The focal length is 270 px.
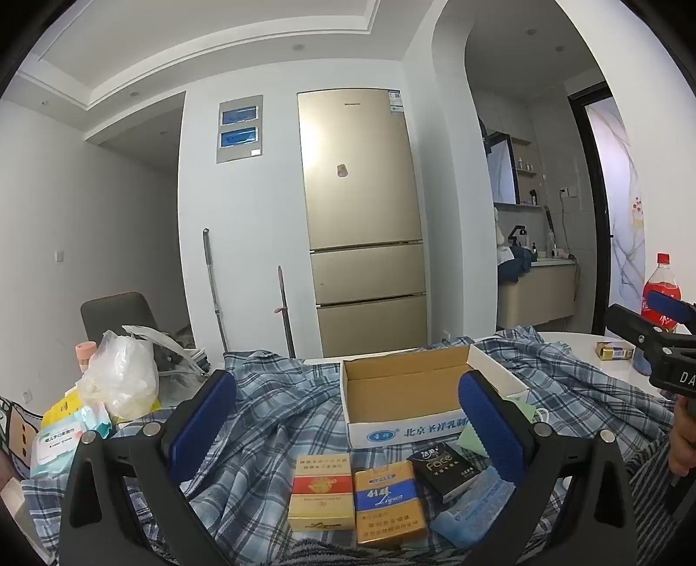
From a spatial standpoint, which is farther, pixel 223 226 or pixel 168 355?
pixel 223 226

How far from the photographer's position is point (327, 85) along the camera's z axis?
1.48 meters

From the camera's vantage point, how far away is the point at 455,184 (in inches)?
50.02

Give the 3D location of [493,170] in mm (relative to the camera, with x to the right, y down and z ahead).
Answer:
(1159, -988, 1738)

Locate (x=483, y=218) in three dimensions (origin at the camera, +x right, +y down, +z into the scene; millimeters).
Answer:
(740, -415, 1293)

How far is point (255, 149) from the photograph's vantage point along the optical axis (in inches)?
59.53

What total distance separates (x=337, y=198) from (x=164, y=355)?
0.95m

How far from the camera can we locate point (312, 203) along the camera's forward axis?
3.706 feet

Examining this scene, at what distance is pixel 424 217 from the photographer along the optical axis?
5.618 feet

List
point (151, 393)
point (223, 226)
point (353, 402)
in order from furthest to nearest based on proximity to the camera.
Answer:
point (223, 226), point (353, 402), point (151, 393)

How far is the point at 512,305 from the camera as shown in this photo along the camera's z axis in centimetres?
138.7

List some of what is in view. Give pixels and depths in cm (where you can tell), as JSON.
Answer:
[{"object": "open cardboard box", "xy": [409, 383], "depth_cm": 41.4}, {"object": "blue-and-gold pack", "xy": [389, 505], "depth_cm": 16.6}, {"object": "plaid cloth", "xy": [278, 405], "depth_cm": 35.5}, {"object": "crumpled plastic bag", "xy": [122, 375]}, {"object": "light blue tissue packet", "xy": [472, 513]}, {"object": "red-and-gold pack", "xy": [321, 492], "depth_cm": 18.9}]

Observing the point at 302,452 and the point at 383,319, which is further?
the point at 383,319

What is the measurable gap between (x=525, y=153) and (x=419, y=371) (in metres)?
2.27

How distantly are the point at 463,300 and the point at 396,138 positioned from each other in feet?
3.00

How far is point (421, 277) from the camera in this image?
1.23 m

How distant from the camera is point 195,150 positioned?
4.775ft

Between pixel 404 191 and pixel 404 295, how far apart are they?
0.49m
